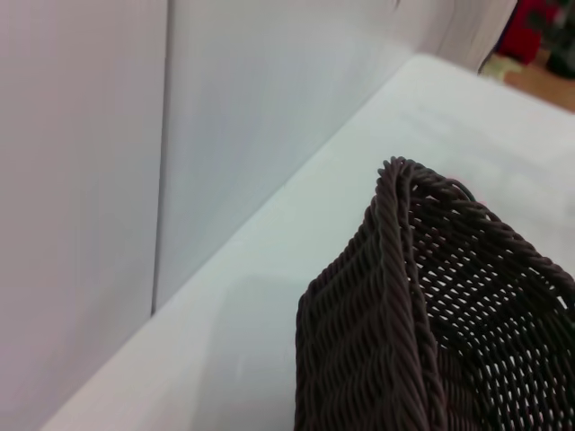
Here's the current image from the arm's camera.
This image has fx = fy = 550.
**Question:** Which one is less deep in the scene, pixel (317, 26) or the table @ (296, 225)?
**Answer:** pixel (317, 26)

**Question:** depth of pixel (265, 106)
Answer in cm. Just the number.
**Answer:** 39.9

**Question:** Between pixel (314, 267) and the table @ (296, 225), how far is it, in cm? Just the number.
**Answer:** 5.1

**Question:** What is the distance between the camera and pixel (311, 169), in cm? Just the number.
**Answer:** 56.4

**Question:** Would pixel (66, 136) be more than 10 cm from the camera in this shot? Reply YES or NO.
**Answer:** YES

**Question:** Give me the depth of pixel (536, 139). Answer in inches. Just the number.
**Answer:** 27.5

